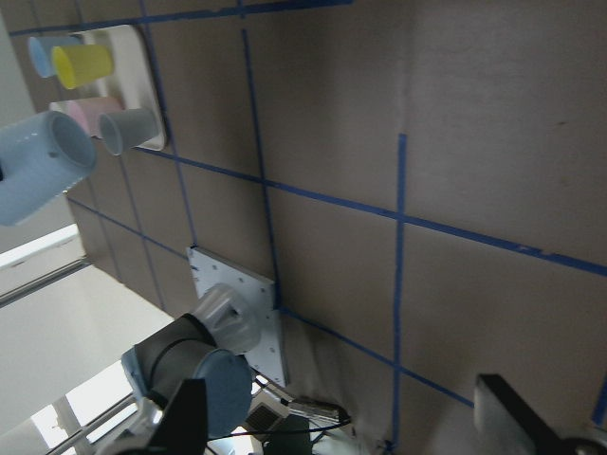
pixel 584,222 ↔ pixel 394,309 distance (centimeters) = 27.5
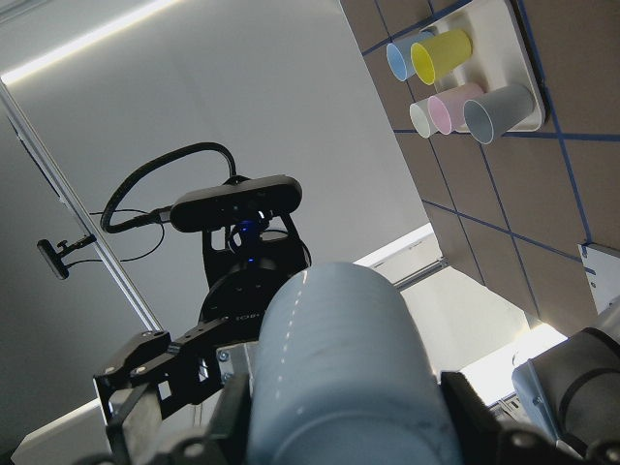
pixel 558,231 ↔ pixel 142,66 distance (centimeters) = 185.7
